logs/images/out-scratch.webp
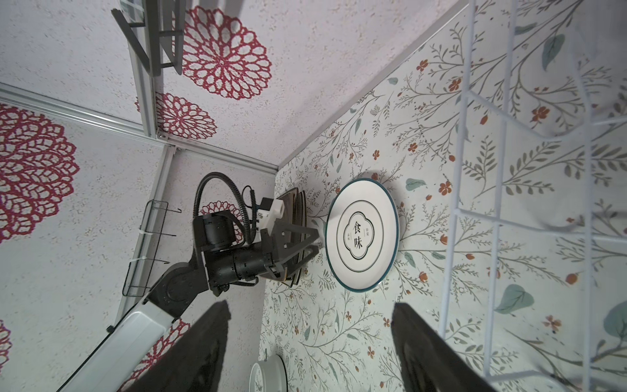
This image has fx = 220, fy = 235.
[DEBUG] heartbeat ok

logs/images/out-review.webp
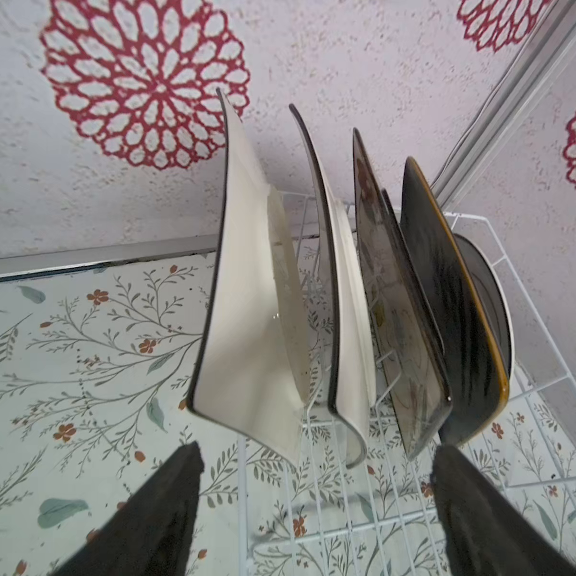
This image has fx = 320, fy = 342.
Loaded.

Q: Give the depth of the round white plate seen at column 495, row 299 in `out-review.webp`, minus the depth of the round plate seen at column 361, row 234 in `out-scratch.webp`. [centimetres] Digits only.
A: -11
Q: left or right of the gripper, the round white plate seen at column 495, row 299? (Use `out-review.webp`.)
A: right
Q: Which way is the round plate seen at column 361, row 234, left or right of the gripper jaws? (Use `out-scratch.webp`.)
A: right
